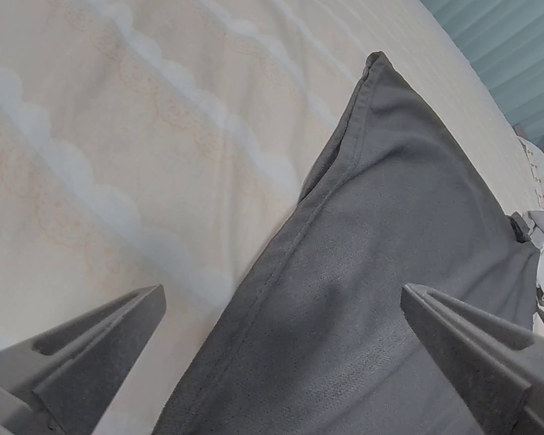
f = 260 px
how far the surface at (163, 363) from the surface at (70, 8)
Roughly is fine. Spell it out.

Nineteen centimetres

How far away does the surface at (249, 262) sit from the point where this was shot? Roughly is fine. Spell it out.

Thirteen centimetres

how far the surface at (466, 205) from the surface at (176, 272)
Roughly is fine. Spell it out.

Thirty-three centimetres

